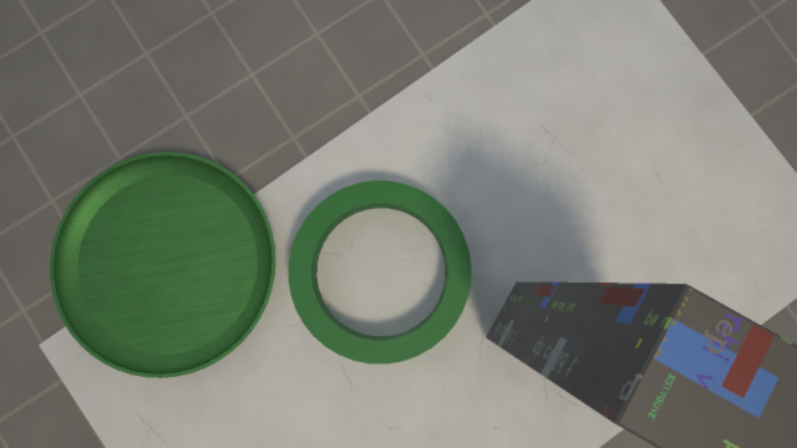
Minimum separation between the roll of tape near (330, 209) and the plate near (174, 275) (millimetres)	10
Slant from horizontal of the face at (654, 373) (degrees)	0
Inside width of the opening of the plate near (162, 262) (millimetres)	126
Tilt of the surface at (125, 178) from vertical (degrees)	65
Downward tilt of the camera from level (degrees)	85
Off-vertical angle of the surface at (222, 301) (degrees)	90
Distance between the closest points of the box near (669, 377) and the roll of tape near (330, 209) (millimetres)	22
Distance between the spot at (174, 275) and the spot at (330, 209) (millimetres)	103
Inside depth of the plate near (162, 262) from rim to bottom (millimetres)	7
